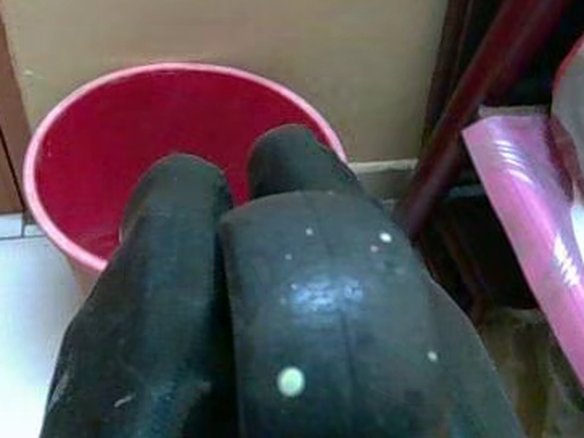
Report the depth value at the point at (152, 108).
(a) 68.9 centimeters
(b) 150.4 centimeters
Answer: (a)
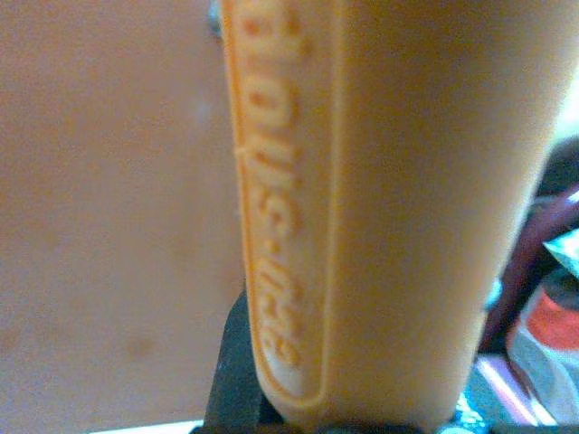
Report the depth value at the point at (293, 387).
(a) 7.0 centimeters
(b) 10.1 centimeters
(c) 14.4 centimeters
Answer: (a)
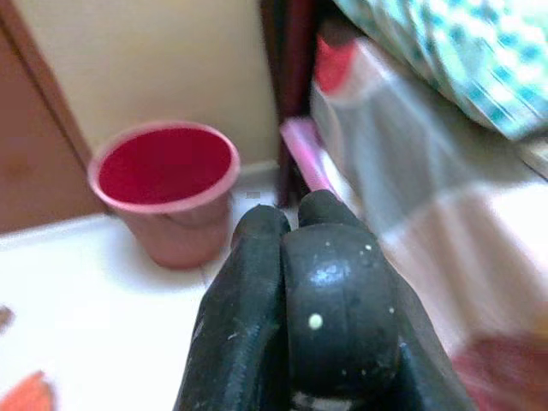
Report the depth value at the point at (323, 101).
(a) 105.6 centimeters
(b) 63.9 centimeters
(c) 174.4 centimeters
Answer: (b)
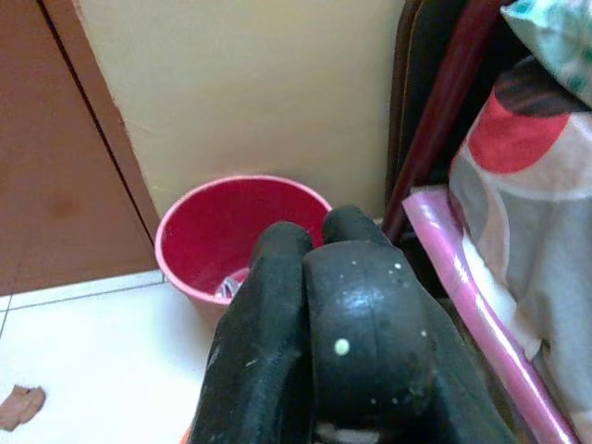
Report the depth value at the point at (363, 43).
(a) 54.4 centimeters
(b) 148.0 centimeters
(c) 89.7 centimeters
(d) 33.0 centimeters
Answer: (a)
